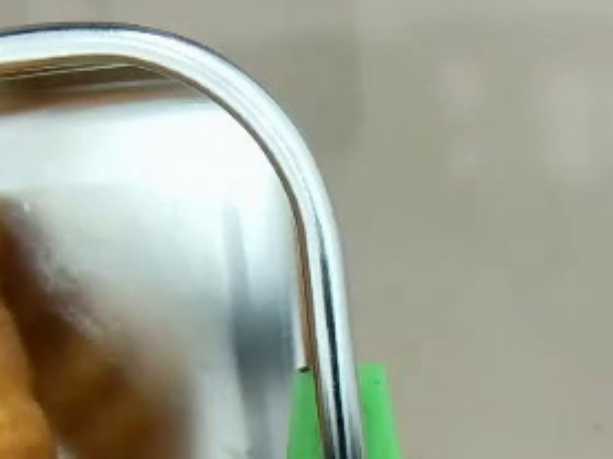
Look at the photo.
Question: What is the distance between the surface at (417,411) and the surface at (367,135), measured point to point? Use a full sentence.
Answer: From the surface at (417,411) to the surface at (367,135) it is 11 centimeters.

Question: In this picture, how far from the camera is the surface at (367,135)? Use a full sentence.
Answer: Seen from the camera, the surface at (367,135) lies at a depth of 31 centimeters.

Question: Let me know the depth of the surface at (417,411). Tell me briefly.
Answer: The scene depth at the surface at (417,411) is 32 centimeters.

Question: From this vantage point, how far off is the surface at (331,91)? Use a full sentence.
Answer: The camera's distance to the surface at (331,91) comes out to 31 centimeters.

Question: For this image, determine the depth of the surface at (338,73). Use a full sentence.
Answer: In this image, the depth of the surface at (338,73) is roughly 31 centimeters.

